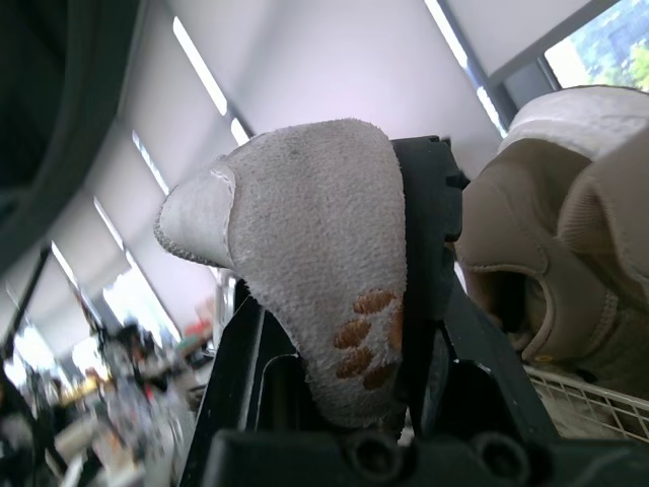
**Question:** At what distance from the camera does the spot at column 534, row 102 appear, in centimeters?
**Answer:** Approx. 20.0 centimeters

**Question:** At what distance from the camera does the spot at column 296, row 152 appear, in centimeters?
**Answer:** Approx. 6.3 centimeters

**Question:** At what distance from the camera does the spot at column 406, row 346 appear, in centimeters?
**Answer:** Approx. 6.4 centimeters

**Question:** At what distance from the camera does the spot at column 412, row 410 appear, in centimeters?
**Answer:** Approx. 6.6 centimeters

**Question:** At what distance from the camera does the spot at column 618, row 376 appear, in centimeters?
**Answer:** Approx. 17.5 centimeters

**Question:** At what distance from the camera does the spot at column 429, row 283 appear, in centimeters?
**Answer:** Approx. 6.2 centimeters

